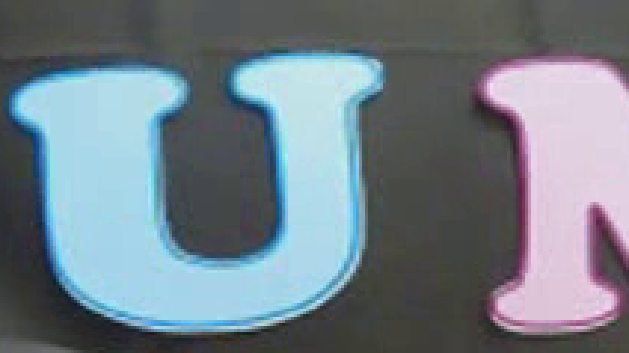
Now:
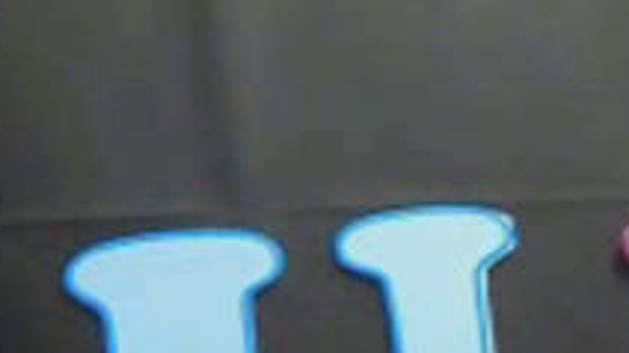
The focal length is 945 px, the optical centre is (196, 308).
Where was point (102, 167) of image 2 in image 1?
[46, 17]
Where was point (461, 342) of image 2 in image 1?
[333, 164]
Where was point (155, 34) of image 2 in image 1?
out of view
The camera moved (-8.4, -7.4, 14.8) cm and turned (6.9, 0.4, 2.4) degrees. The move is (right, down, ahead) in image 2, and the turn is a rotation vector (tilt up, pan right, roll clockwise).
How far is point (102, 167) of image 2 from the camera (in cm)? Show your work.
Match in image 1: (46, 17)
Lens distortion: too large to triangulate
Depth by eye ~ 74.4 cm
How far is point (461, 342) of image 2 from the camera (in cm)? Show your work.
Match in image 1: (333, 164)
Lens distortion: too large to triangulate
Depth by eye ~ 67.8 cm
